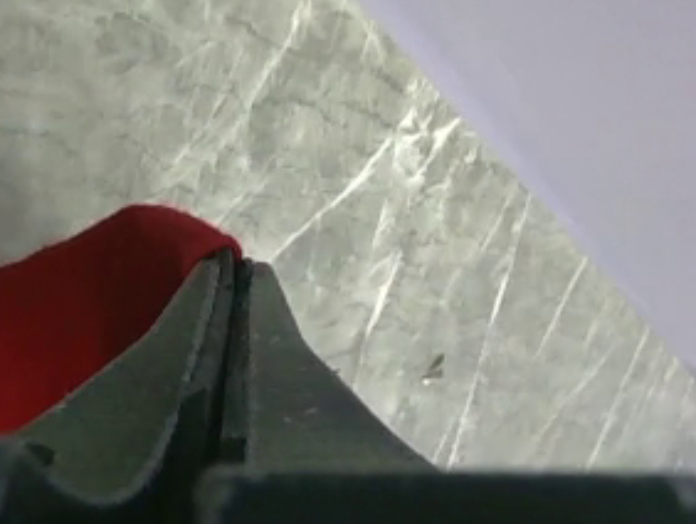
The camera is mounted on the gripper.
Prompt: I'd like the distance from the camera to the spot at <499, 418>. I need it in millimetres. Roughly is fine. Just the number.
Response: 472

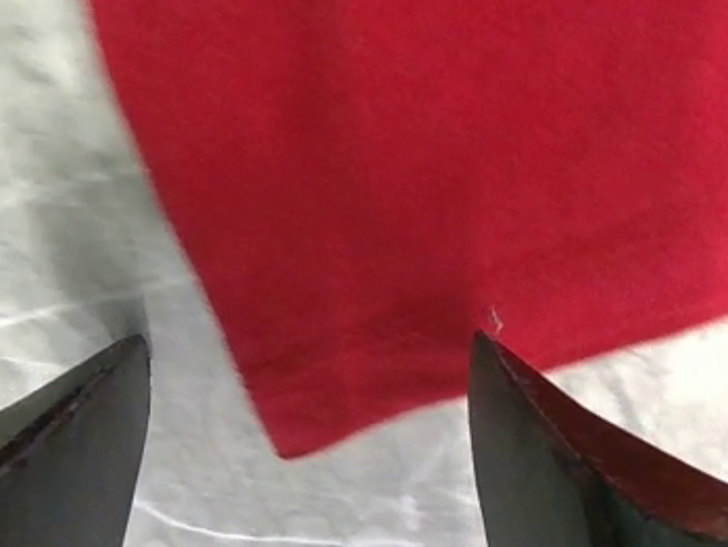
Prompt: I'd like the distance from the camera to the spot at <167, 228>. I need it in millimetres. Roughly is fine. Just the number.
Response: 135

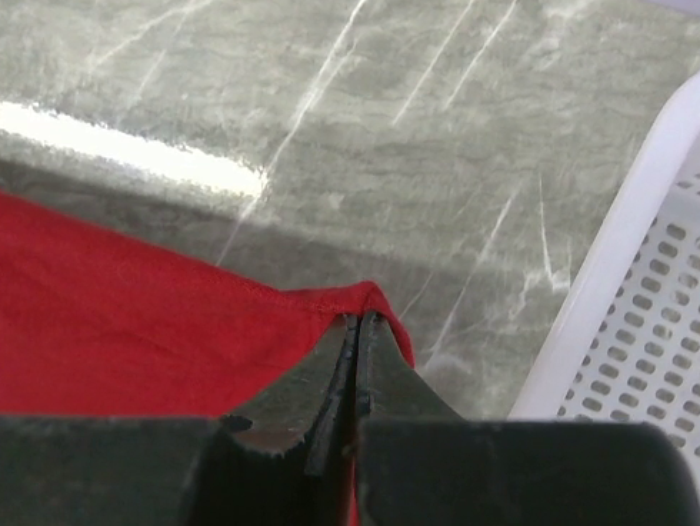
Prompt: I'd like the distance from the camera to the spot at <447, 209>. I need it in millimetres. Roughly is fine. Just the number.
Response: 277

